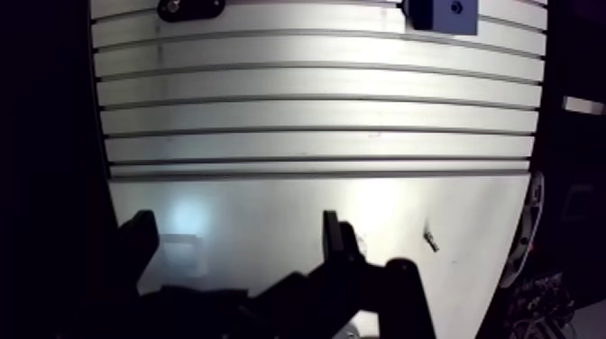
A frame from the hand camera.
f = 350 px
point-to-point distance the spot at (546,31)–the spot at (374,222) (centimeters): 50.0
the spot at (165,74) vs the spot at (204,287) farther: spot at (204,287)
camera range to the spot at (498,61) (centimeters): 50.0
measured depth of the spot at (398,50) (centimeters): 49.4
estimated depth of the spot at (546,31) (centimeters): 48.2
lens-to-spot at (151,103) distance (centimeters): 51.4
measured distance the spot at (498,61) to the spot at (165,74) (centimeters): 55.4
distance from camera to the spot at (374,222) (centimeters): 59.9
